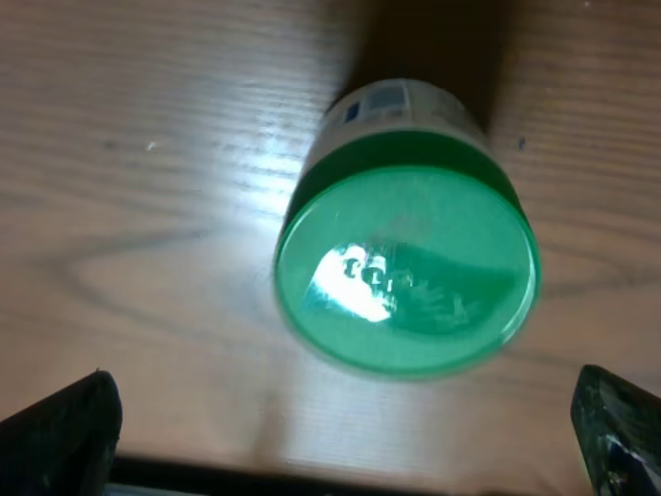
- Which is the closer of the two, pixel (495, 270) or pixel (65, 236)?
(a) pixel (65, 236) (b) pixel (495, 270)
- b
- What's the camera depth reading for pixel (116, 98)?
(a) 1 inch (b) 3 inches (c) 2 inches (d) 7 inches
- d
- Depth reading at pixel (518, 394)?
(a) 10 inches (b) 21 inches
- a
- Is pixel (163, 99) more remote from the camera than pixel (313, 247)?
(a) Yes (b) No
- a
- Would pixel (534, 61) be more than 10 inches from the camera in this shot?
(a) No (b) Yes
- a
